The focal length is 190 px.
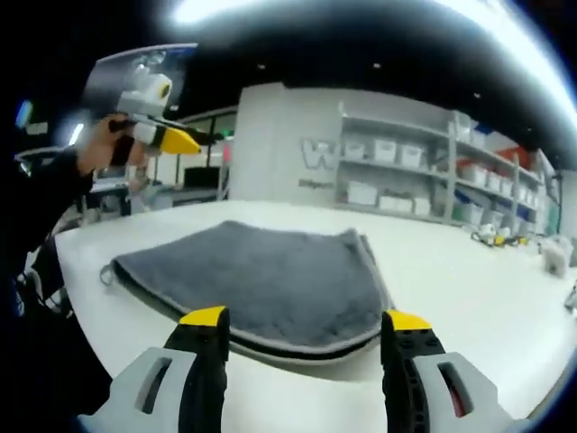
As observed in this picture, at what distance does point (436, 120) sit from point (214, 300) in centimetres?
357.4

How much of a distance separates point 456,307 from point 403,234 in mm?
478

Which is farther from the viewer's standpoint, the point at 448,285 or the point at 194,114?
the point at 194,114

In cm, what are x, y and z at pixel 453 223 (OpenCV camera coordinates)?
(195.1, -1.9, 190.0)

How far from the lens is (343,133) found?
100.49 inches

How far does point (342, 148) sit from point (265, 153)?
3.933ft

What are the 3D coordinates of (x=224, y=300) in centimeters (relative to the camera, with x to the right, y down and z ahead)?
(-7.9, 7.9, 17.6)

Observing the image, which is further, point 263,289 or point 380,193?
point 380,193

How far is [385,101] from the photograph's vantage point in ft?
7.725

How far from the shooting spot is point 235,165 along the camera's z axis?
283.9 centimetres

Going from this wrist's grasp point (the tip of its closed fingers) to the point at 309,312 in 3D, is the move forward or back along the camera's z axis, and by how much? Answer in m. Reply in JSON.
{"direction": "forward", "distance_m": 0.042}

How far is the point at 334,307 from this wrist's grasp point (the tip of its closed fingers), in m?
0.060

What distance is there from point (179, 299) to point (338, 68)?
3017 mm

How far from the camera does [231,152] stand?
9.126ft

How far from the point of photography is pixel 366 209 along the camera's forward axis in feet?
7.364

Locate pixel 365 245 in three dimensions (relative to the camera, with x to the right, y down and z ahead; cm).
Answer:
(12.0, 3.9, 34.3)

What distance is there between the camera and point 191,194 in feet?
7.444

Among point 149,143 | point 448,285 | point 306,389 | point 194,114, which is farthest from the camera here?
point 194,114

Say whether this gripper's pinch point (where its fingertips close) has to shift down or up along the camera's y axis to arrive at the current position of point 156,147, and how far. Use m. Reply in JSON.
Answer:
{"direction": "up", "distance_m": 0.143}

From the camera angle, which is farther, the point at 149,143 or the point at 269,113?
the point at 269,113

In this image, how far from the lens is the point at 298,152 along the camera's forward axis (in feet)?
9.002

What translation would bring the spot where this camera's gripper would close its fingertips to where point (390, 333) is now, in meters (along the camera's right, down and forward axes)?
(0.032, -0.003, -0.053)

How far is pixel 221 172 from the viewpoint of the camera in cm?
268.8

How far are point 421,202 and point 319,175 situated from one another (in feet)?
4.949

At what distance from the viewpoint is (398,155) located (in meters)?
1.958

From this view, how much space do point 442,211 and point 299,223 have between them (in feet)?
9.277

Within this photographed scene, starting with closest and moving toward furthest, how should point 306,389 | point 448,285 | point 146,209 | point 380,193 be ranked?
point 306,389 < point 448,285 < point 146,209 < point 380,193
